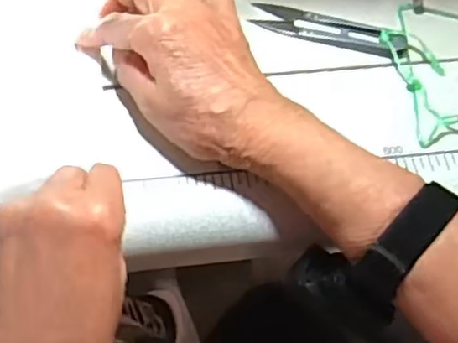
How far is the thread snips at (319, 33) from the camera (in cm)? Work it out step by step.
Edges: (251, 19), (406, 53)
True span: about 10.3 cm
Apparent span = sqrt((406 - 251)^2 + (53 - 19)^2) = 159 px
Focal length: about 650 px
Distance from the camera = focal length * true span / apparent span = 650 * 10.3 / 159 = 42.1 cm
